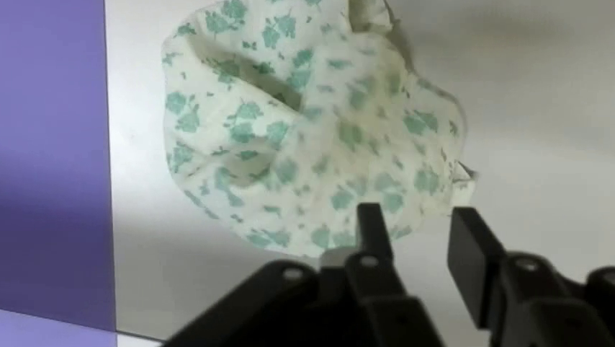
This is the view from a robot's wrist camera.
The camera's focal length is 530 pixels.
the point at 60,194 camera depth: 13.5 inches
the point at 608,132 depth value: 15.0 inches
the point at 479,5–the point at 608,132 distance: 5.5 inches
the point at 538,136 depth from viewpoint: 14.8 inches
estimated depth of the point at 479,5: 13.5 inches
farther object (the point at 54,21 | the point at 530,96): The point at 530,96
